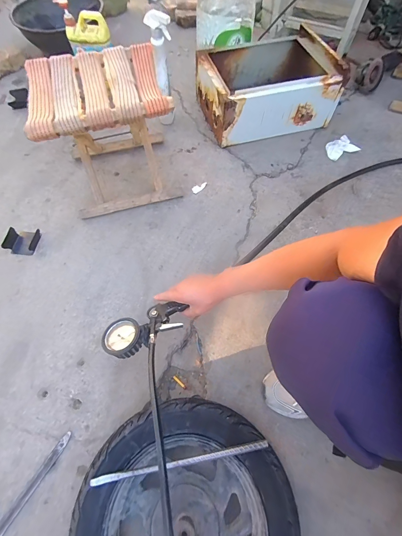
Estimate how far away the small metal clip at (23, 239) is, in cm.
72.4
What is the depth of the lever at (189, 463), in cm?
45.9
